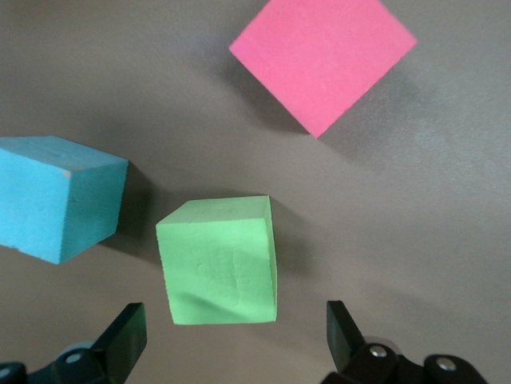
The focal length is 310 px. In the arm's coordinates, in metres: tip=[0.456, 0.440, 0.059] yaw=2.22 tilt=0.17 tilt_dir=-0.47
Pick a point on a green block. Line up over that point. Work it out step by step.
Green block: at (215, 243)
Where the gripper would land: (237, 304)
Offset right in the image ~ -0.010 m
Offset up in the image ~ 0.034 m
Image right, in the arm's axes = (cos(yaw), sin(yaw)) = (cos(2.22), sin(2.22)) = (-0.605, 0.797)
Image up, in the arm's axes = (-sin(yaw), cos(yaw)) = (-0.797, -0.605)
Move = offset right * image right + offset up * image up = -0.010 * (-0.605, 0.797) + 0.034 * (-0.797, -0.605) = (-0.021, -0.029) m
Goal = tip + move = (0.456, 0.440) + (-0.021, -0.029) = (0.435, 0.411) m
Length of the move = sqrt((-0.021)**2 + (-0.029)**2) = 0.036 m
Lined up to begin with (within 0.02 m)? 0.036 >= 0.02, so no
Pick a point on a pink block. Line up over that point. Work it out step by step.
Pink block: at (318, 54)
Where the gripper would land: (237, 304)
Offset right in the image ~ 0.039 m
Offset up in the image ~ 0.125 m
Image right, in the arm's axes = (cos(yaw), sin(yaw)) = (cos(2.22), sin(2.22)) = (-0.605, 0.797)
Image up, in the arm's axes = (-sin(yaw), cos(yaw)) = (-0.797, -0.605)
Move = offset right * image right + offset up * image up = 0.039 * (-0.605, 0.797) + 0.125 * (-0.797, -0.605) = (-0.123, -0.045) m
Goal = tip + move = (0.456, 0.440) + (-0.123, -0.045) = (0.333, 0.395) m
Length of the move = sqrt((-0.123)**2 + (-0.045)**2) = 0.131 m
Lined up to begin with (within 0.02 m)? 0.131 >= 0.02, so no
